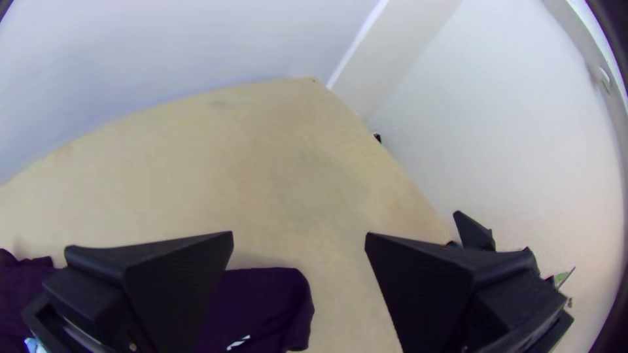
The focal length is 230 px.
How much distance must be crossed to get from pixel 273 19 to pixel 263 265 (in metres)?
0.508

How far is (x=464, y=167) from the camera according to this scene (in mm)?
1303

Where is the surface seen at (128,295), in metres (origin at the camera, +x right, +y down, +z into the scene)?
(-0.042, 0.028, 0.039)

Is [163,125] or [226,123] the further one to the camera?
[226,123]

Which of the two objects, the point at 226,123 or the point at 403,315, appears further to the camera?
the point at 226,123

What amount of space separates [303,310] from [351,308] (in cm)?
8.7

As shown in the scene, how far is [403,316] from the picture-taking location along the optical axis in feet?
0.229

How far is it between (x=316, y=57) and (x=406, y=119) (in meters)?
1.160

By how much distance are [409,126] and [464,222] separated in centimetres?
151.2

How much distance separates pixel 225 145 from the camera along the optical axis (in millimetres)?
348

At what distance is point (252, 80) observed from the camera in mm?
569

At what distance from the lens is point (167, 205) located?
260 mm

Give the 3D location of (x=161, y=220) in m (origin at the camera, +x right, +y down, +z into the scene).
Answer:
(-0.174, 0.051, 0.247)

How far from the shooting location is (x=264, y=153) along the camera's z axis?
0.370 meters

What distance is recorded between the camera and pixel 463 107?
1.164 meters

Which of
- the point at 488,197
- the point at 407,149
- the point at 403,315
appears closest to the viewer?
the point at 403,315

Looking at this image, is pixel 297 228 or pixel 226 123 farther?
pixel 226 123

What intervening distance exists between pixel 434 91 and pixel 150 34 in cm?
162.7

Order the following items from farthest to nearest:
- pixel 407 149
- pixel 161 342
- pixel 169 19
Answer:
pixel 407 149, pixel 169 19, pixel 161 342

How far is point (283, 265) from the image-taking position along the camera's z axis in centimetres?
28.3

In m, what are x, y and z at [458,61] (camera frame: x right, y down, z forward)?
(1.066, -0.790, 1.057)

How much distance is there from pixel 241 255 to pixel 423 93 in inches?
63.72

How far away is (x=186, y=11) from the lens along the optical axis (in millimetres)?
280
